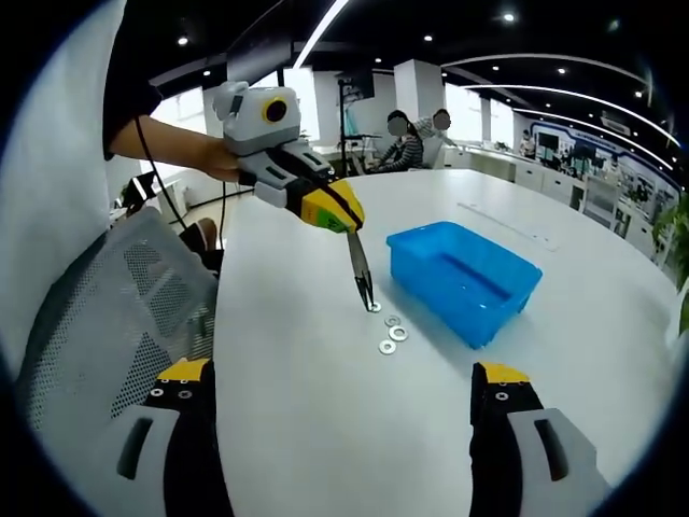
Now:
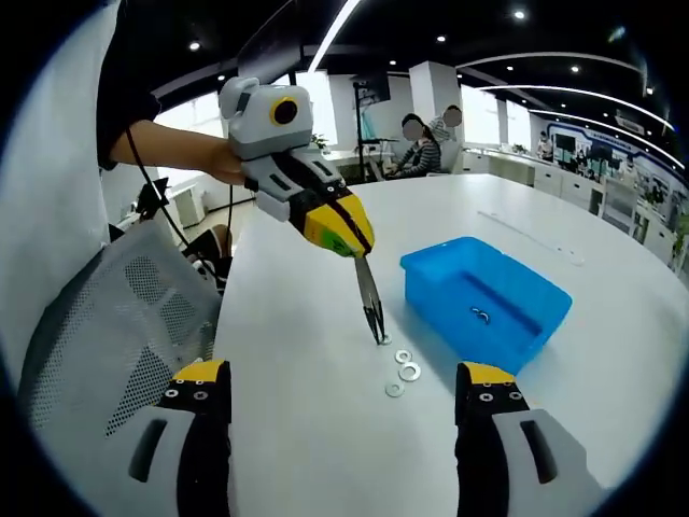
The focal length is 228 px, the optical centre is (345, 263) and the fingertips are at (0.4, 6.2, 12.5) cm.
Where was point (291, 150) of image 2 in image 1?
[282, 145]
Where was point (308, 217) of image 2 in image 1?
[304, 200]
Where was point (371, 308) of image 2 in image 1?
[361, 277]
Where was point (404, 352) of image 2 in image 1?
[393, 318]
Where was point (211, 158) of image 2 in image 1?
[204, 156]
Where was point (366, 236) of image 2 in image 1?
[357, 213]
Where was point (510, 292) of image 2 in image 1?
[486, 269]
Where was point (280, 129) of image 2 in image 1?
[272, 127]
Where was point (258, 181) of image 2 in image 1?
[256, 173]
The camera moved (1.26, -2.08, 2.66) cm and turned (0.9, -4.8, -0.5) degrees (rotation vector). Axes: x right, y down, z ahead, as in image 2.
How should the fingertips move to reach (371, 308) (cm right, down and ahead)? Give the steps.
Same point in image 1: (361, 277)
Lens distortion: small
With the camera's turn undone = (361, 277) rotated by (-0.9, 4.8, 0.5) degrees = (380, 281)
Shift in y = 281 - 308 = -27 px
Pixels from centre = 281 - 263 = 18 px
Depth = (focal length * move down - pixels from centre * move ahead) / shift = (228 * (-2.08) - 18 * 2.66) / (-27) = (-474.24 - 47.88) / (-27) = -522.12 / (-27) = 19.3 cm
Right of the camera = (x - centre x) * depth / focal length = (371 - 345) * 19.3 / 228 = 2.2 cm
Down from the camera = (y - centre y) * depth / focal length = (308 - 263) * 19.3 / 228 = 3.8 cm
Offset = (right, down, depth) - fingertips = (2.2, 3.8, 19.3) - (0.4, 6.2, 12.5) = (1.8, -2.4, 6.8) cm
Between the fingers? no
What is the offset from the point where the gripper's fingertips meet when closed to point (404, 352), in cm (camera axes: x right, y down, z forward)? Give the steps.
Same point in image 1: (393, 318)
Lens distortion: too large to triangulate
Depth: about 19.6 cm
Right of the camera: about 5.5 cm
Down from the camera: about 8.4 cm
Offset = (right, down, depth) - fingertips = (5.5, 8.4, 19.6) - (0.4, 6.2, 12.5) = (5.1, 2.2, 7.1) cm
Between the fingers? no
